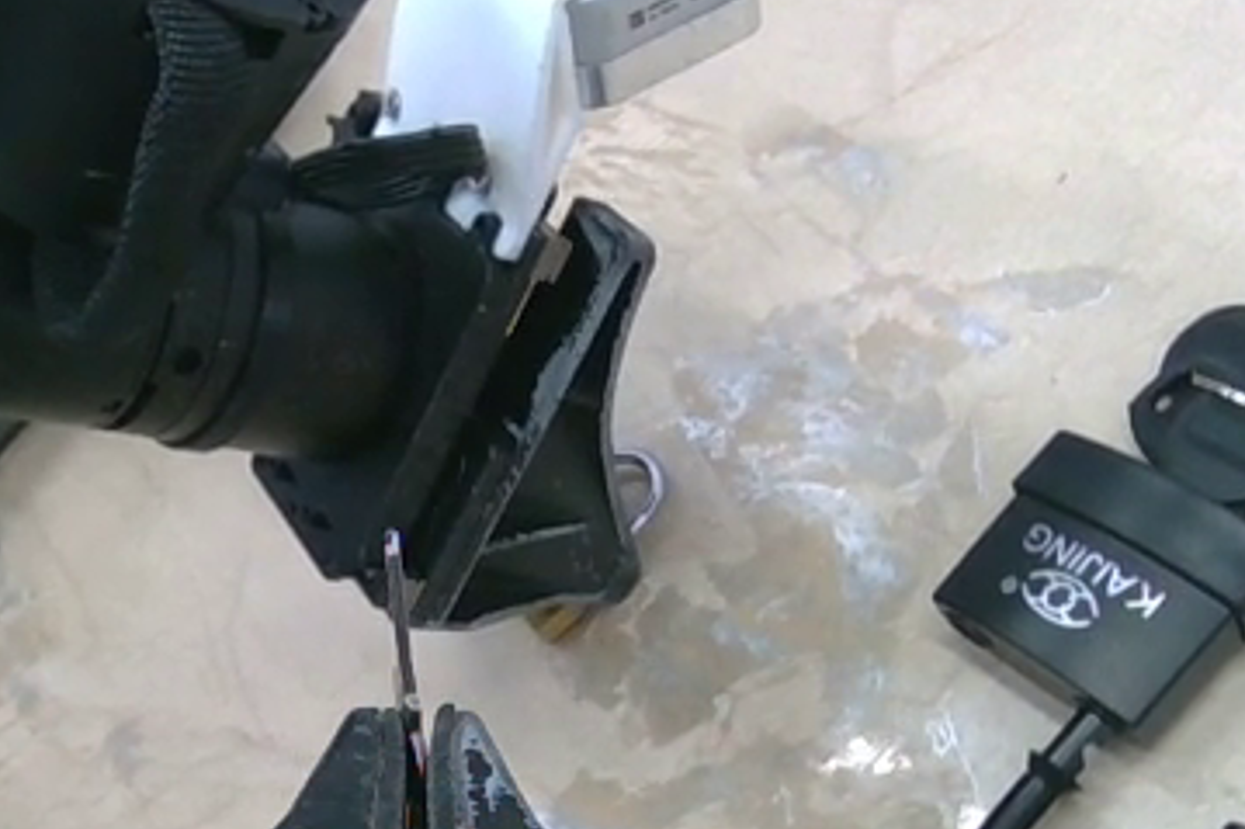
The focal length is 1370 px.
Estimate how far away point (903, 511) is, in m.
0.339
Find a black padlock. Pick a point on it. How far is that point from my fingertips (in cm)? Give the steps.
Where the fingertips would meet: pixel (420, 740), depth ≈ 14.9 cm
Black padlock: pixel (1118, 587), depth ≈ 27.7 cm
Ahead = object depth - fingertip depth = 27.7 - 14.9 = 12.8 cm
Right of the fingertips ≈ 14.1 cm
Down from the fingertips ≈ -1.5 cm
Total distance = √(ahead² + right² + down²) = √(12.8² + 14.1² + (-1.5)²) = 19.1 cm
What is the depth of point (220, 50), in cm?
18.3
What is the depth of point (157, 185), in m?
0.204
